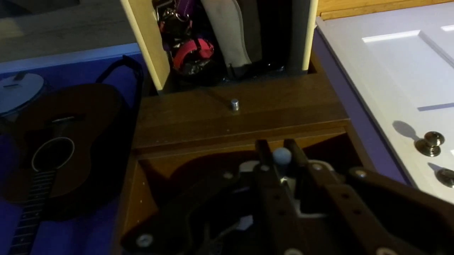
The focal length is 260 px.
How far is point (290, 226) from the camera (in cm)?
8.0
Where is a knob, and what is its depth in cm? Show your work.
Location: (427, 144)
Endpoints: (422, 153), (441, 134)
Apparent size = sqrt((441 - 422)**2 + (153 - 134)**2) = 27 px
Real size ~ 8.1 cm
Distance = focal length * real size / apparent size = 260 * 8.1 / 27 = 78.0 cm
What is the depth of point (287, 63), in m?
0.607
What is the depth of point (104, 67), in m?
1.368
